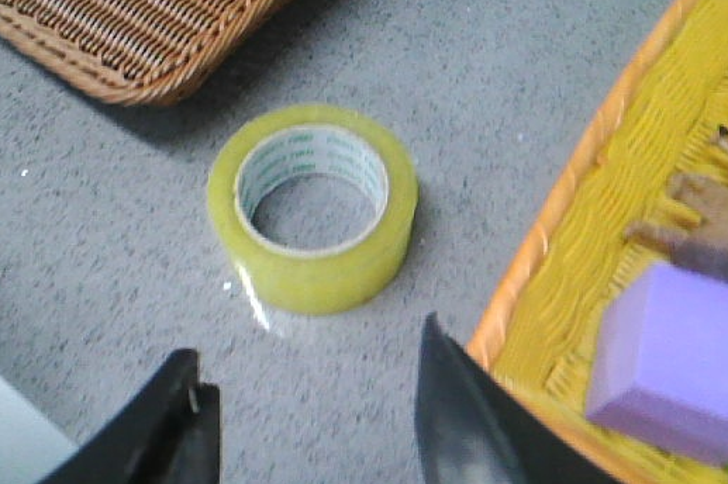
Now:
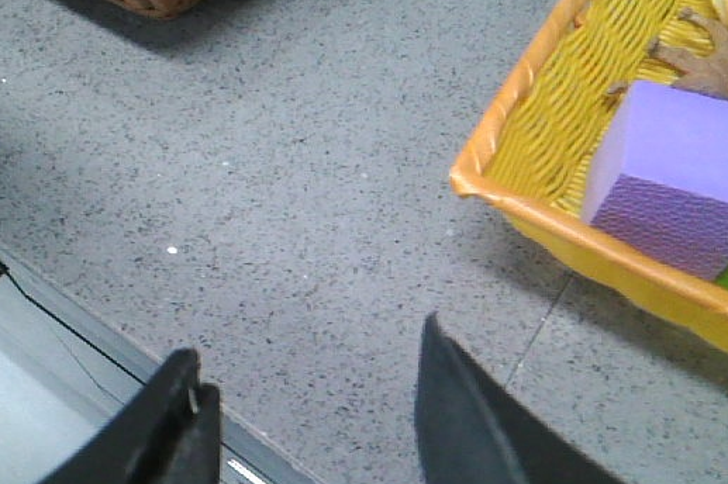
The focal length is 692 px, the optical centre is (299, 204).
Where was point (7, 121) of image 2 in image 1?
[4, 226]
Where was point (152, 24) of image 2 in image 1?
[151, 112]
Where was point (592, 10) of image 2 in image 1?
[613, 146]
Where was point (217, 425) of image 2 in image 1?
on the gripper
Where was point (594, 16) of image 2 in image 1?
[616, 151]
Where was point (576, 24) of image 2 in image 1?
[596, 165]
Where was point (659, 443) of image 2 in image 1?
out of view
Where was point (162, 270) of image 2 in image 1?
hidden
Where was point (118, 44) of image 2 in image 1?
[118, 134]
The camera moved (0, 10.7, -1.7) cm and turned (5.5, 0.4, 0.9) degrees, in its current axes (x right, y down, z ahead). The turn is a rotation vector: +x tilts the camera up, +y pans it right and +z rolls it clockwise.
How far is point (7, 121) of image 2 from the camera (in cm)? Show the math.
Same point in image 1: (4, 226)
Lens distortion: small
Without the rotation = (4, 226) rotated by (-5.5, -0.4, -0.9) degrees = (-3, 298)
Shift in y = 298 − 121 = 177 px
Pixels from centre = 298 − 204 = 94 px
Depth = (focal length × move down − pixels from centre × move ahead) / shift = (692 × 10.7 − 94 × (-1.7)) / 177 = (7404.4 − (-159.8)) / 177 = 7564.2 / 177 = 42.7 cm
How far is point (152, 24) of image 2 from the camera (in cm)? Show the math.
Same point in image 1: (151, 112)
Lens distortion: small
Without the rotation = (151, 112) rotated by (-5.5, -0.4, -0.9) degrees = (146, 181)
Shift in y = 181 − 24 = 157 px
Pixels from centre = 181 − 204 = -23 px
Depth = (focal length × move down − pixels from centre × move ahead) / shift = (692 × 10.7 − (-23) × (-1.7)) / 157 = (7404.4 − 39.1) / 157 = 7365.3 / 157 = 46.9 cm
